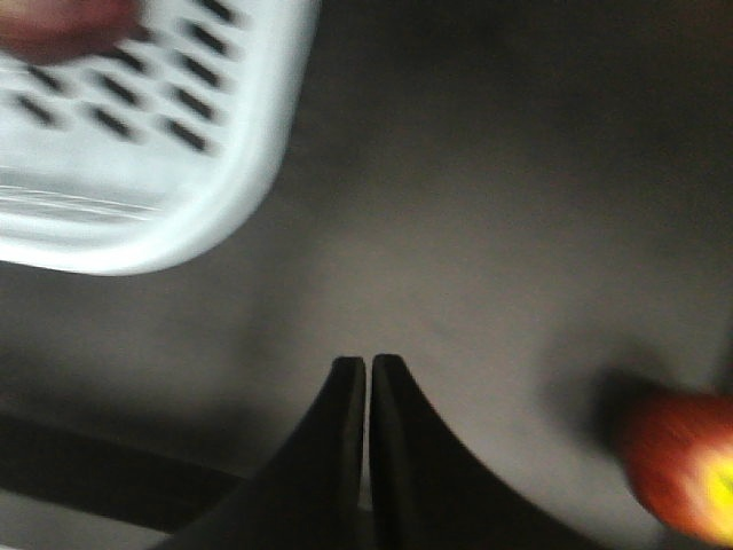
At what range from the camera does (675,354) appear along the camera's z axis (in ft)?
1.145

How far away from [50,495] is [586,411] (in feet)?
0.955

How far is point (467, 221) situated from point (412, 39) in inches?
4.45

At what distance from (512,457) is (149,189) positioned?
0.859 feet

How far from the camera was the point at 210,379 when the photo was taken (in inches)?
12.85

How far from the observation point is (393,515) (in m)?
0.074

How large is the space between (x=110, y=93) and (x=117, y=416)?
18.0 centimetres

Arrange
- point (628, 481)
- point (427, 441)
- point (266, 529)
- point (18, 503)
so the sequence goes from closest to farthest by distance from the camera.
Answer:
point (266, 529), point (427, 441), point (18, 503), point (628, 481)

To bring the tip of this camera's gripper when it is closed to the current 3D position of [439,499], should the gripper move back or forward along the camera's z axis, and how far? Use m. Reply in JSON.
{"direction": "back", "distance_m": 0.052}

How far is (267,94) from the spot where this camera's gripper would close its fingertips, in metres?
0.129

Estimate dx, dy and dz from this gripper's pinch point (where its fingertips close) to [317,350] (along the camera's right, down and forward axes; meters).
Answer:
(-0.028, 0.024, 0.211)

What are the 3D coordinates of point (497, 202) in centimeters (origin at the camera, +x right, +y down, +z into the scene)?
(8.0, -3.3, 33.9)

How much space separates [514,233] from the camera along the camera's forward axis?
340 mm

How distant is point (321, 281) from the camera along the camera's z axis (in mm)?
332

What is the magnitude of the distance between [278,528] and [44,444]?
0.936 feet

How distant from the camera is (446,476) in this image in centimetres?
7.4

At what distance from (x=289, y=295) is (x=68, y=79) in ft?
0.551

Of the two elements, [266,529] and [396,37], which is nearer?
[266,529]

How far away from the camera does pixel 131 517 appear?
265 millimetres

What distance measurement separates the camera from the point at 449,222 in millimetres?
337

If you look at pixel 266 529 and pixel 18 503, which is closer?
pixel 266 529

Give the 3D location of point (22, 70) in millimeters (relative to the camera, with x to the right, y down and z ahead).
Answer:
(-182, -100, 302)

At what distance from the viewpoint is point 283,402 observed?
33.0 cm

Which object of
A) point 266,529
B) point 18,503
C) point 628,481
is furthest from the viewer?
point 628,481

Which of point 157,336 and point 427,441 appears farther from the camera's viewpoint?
point 157,336

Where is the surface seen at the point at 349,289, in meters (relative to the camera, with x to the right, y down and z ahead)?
(-0.009, 0.019, 0.333)

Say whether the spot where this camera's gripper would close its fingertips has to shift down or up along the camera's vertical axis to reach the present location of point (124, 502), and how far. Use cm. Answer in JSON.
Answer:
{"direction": "down", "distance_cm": 8.7}
